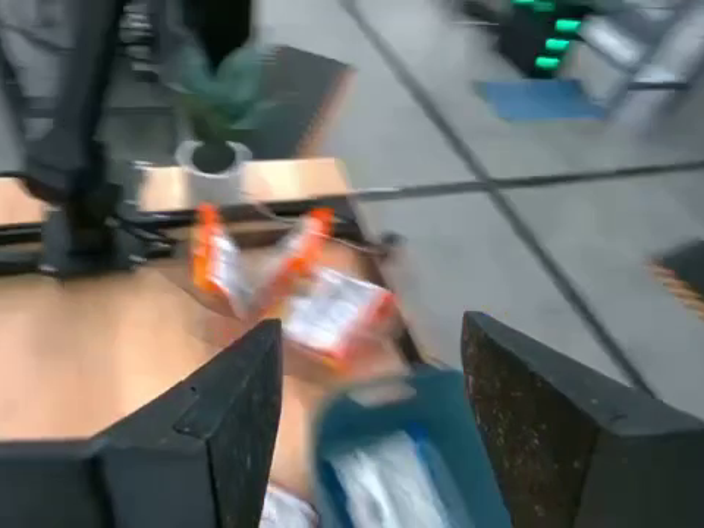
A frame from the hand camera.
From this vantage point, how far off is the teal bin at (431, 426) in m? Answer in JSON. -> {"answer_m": 0.53}
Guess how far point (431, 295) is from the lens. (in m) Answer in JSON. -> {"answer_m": 1.67}
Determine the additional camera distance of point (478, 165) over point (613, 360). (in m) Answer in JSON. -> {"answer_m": 0.56}
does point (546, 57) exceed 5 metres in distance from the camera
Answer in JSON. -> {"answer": false}
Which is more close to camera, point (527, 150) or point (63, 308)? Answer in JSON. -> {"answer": "point (63, 308)"}
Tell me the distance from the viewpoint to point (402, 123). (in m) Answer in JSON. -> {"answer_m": 2.30}
